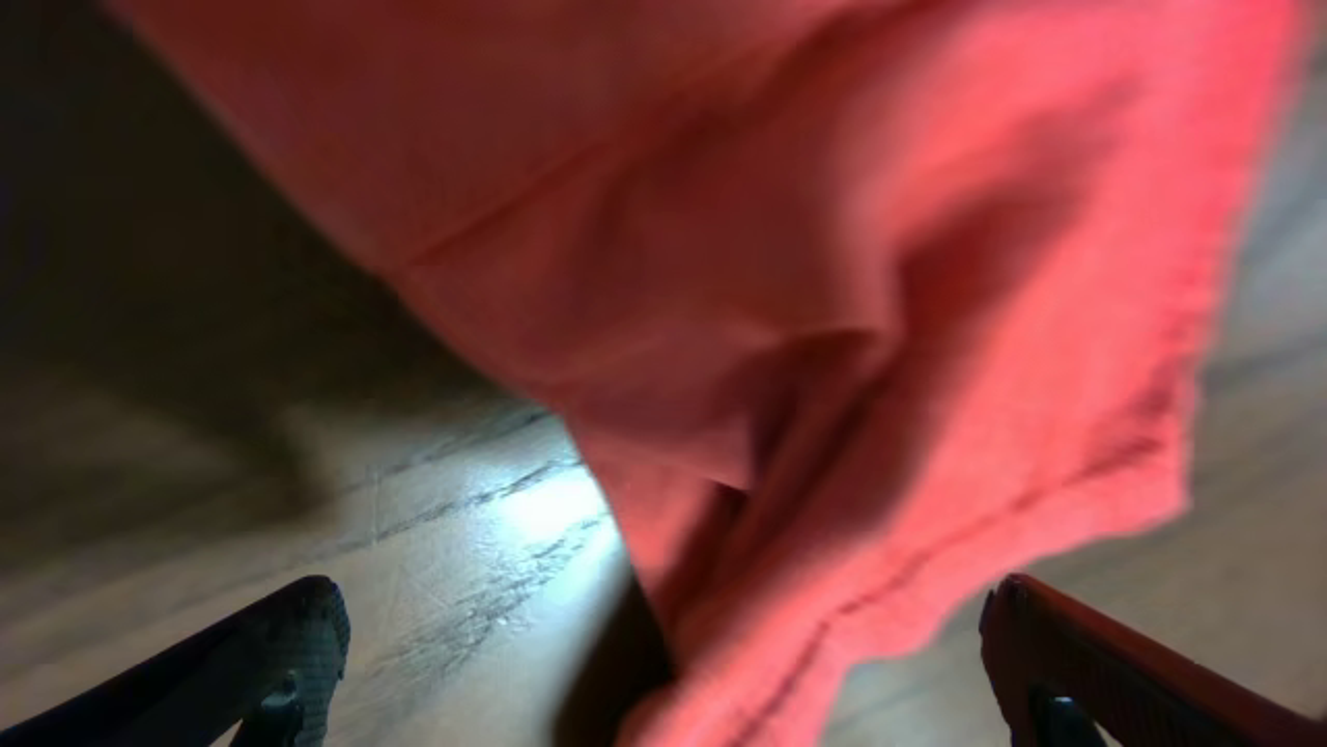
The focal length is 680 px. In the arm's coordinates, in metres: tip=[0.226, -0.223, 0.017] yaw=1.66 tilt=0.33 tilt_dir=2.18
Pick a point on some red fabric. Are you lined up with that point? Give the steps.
Red fabric: pixel (817, 231)
Where the gripper would land: (618, 520)
Gap right in the picture ≈ 0.030 m
Gap up in the picture ≈ 0.051 m
Picture right, in the arm's axes = (cos(yaw), sin(yaw)) = (cos(1.66), sin(1.66)) = (-0.089, 0.996)
Picture up, in the arm's axes = (-sin(yaw), cos(yaw)) = (-0.996, -0.089)
Move = gap right · picture right + gap up · picture up = 0.030 · (-0.089, 0.996) + 0.051 · (-0.996, -0.089) = (-0.053, 0.025) m
Goal = tip + move = (0.226, -0.223) + (-0.053, 0.025) = (0.173, -0.198) m
Distance to move = √((-0.053)² + 0.025²) = 0.059 m
Lined up (within 0.02 m)? 0.059 ≥ 0.02, so no
